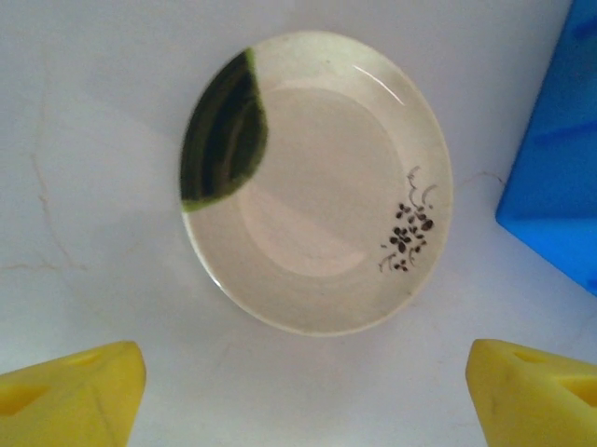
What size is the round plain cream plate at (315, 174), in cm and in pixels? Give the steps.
True size: about 14.9 cm
Edge pixels: (316, 32), (316, 334)
Size in pixels = 334 - 32 = 302 px
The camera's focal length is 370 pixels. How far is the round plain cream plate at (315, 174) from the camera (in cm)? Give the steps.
Depth = focal length * true size / size in pixels = 370 * 14.9 / 302 = 18.3 cm
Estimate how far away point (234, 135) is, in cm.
17.0
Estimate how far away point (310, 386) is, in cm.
19.2
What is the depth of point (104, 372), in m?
0.08
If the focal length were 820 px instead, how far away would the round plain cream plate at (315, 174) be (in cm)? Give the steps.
Depth = focal length * true size / size in pixels = 820 * 14.9 / 302 = 40.5 cm
